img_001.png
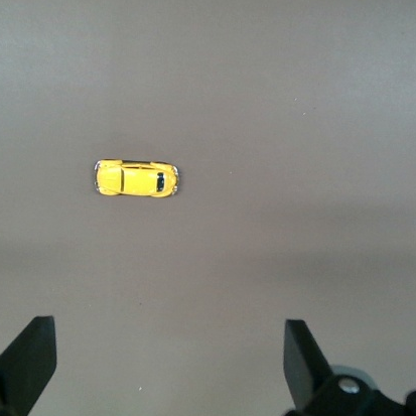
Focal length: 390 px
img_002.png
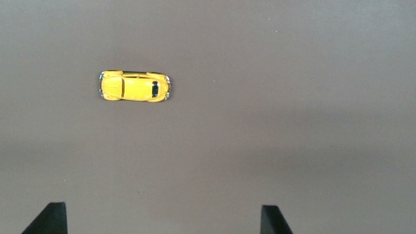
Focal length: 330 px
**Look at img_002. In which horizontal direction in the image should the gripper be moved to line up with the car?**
left

